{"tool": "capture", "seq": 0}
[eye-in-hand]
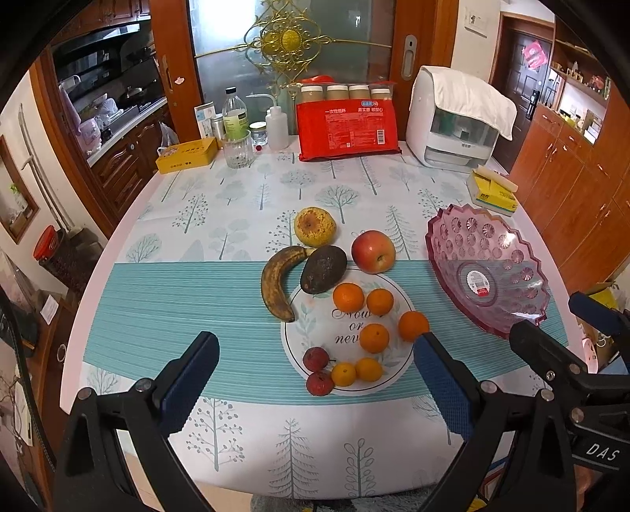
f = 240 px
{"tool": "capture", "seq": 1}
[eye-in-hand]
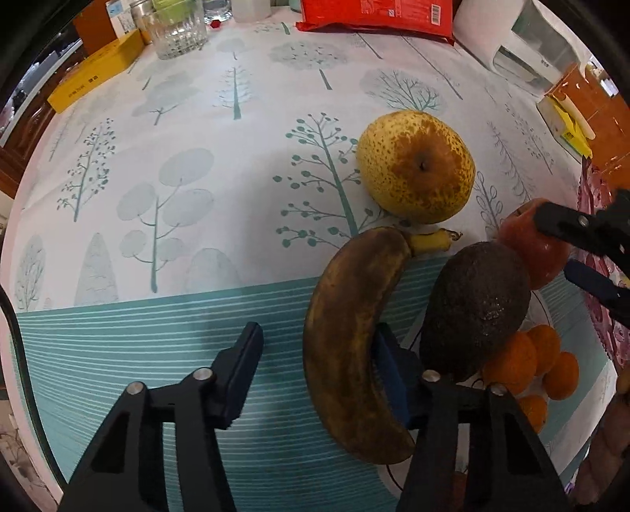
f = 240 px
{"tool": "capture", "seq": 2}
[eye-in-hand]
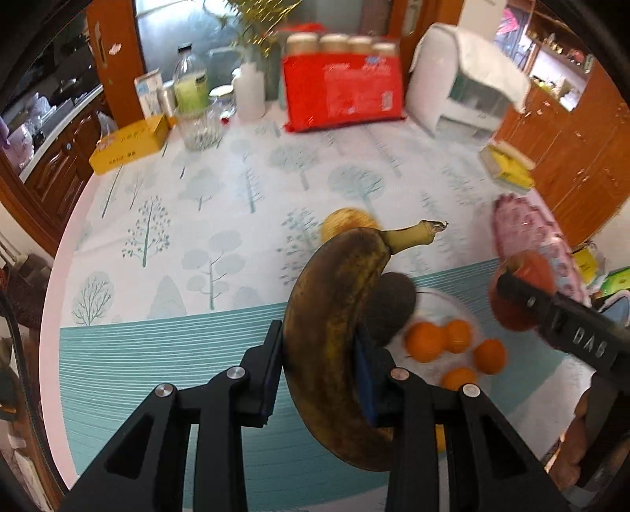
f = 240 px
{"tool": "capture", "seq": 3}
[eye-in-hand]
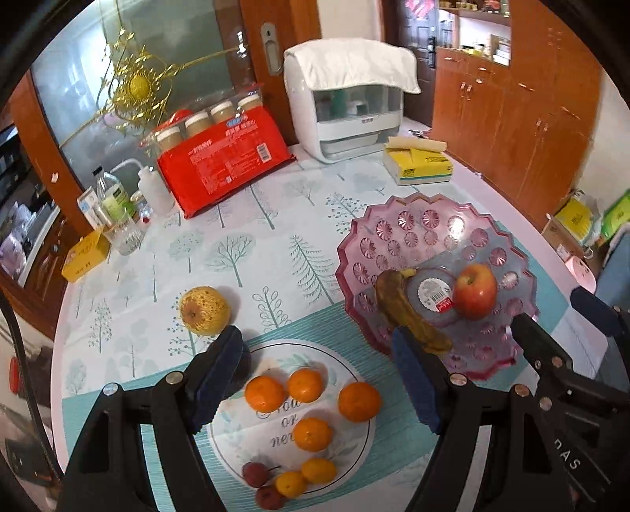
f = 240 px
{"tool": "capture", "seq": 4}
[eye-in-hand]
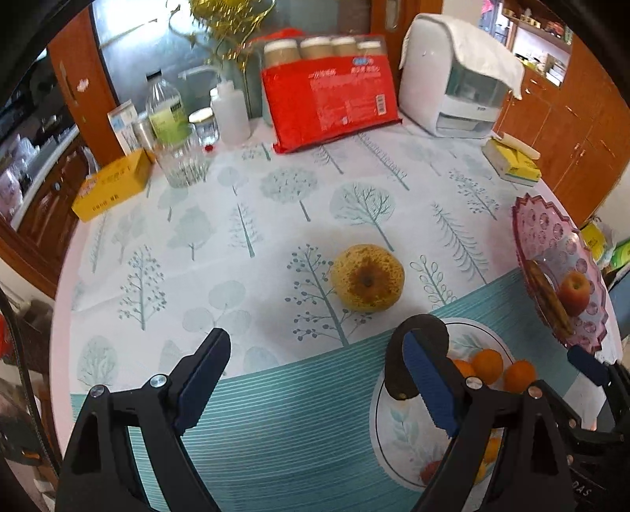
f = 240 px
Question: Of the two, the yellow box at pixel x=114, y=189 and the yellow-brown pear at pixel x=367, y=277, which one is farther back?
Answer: the yellow box

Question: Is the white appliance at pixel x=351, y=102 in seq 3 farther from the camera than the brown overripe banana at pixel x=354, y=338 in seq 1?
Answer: yes

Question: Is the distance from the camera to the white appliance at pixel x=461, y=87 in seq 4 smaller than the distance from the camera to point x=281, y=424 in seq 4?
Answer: no

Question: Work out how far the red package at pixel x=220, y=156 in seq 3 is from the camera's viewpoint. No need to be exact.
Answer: approximately 45 cm

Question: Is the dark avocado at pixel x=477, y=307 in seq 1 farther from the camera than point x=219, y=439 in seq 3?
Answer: no

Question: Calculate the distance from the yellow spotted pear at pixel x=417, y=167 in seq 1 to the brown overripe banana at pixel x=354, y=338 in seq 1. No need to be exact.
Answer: approximately 9 cm

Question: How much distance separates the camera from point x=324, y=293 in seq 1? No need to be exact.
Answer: approximately 11 cm

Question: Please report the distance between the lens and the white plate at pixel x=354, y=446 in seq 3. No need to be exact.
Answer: approximately 21 cm

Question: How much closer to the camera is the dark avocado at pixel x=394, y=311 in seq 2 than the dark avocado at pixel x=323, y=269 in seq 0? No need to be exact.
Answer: 13 cm

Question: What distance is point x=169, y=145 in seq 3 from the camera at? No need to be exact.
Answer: approximately 39 cm

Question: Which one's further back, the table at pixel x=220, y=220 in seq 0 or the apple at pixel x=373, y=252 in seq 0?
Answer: the table

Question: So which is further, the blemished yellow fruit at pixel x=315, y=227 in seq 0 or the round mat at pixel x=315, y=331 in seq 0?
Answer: the blemished yellow fruit

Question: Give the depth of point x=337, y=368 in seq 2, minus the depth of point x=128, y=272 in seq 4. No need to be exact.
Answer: -18 cm

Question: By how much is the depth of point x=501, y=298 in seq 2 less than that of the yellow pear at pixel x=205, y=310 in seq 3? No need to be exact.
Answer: 14 cm

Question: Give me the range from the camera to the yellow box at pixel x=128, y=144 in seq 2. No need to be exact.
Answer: approximately 33 cm

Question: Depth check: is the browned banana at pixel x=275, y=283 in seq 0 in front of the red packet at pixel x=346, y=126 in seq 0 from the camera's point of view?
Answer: yes

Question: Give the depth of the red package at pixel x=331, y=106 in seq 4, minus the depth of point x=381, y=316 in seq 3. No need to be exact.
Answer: 9 cm

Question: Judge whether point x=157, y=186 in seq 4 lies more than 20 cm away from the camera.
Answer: yes

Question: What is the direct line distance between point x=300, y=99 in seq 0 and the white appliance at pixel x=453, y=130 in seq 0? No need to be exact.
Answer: approximately 41 cm

